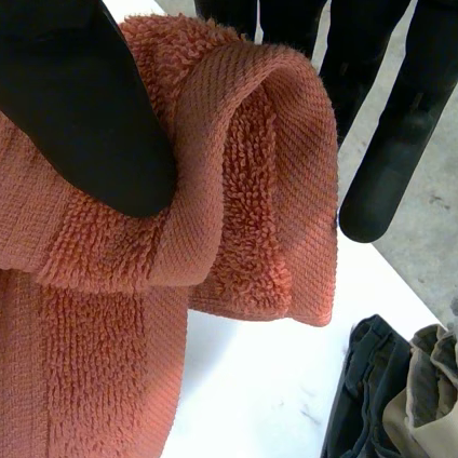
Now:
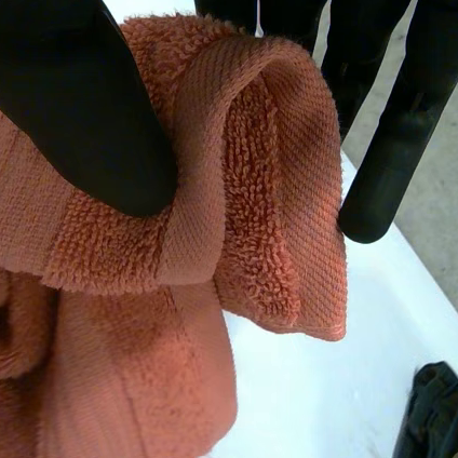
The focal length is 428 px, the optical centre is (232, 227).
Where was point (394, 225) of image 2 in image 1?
hidden
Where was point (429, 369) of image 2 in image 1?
[363, 325]
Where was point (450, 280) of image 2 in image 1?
[385, 240]
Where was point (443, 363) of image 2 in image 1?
[376, 316]
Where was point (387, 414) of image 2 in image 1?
[322, 374]
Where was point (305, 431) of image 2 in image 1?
[227, 402]
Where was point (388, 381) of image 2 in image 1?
[322, 342]
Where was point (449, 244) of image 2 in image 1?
hidden
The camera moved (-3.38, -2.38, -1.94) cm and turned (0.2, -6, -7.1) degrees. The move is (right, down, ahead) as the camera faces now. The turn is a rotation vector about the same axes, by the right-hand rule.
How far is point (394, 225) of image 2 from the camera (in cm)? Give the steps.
Match in image 1: hidden, so can't triangulate
Depth by eye ≈ 62.0 cm
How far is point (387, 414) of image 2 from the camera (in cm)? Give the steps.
Match in image 1: (322, 374)
Lens distortion: small
Without the rotation = (322, 374) rotated by (-0.2, 6, 7.1) degrees = (350, 393)
Shift in x = 350 - 387 = -37 px
Pixels from centre = 350 - 232 = 118 px
Depth = (focal length * move right - pixels from centre * move ahead) / shift = (428 * (-3.38) - 118 * (-1.94)) / (-37) = (-1446.64 - (-228.92)) / (-37) = -1217.72 / (-37) = 32.9 cm
